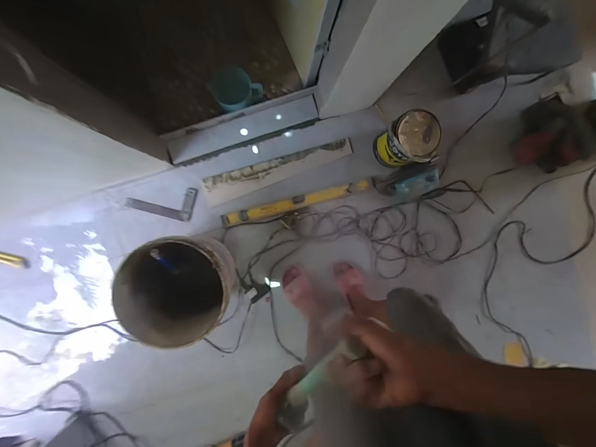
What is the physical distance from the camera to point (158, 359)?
3.636ft

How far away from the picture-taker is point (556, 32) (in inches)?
34.33

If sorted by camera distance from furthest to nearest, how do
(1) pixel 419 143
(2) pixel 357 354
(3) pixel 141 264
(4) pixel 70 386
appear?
(4) pixel 70 386 > (1) pixel 419 143 > (3) pixel 141 264 > (2) pixel 357 354

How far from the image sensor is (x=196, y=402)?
1159 mm

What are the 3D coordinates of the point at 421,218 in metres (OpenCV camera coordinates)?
(0.527, -0.020, 1.163)

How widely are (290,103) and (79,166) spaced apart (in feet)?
3.546

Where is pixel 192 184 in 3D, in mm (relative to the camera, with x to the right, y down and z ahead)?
(-406, -149, 1053)

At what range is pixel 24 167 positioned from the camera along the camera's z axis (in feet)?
3.677

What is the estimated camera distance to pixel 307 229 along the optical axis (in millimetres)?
1079

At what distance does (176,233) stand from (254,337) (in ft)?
1.701

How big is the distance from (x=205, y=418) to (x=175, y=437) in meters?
0.145

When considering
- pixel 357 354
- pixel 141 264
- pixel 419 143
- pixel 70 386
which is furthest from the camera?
pixel 70 386

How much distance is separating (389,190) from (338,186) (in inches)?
8.62

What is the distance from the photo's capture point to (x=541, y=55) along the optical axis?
921 mm

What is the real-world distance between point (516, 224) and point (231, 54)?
1.384 m

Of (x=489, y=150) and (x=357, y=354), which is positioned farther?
(x=489, y=150)

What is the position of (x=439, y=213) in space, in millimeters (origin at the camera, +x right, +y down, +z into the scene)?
(606, -45, 1172)

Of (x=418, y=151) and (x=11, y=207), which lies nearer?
(x=418, y=151)

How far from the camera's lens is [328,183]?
1.142 meters

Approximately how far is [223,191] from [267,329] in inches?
23.24

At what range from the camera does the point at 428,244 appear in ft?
3.856

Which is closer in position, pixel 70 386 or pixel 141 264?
pixel 141 264

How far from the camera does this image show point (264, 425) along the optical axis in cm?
47.2
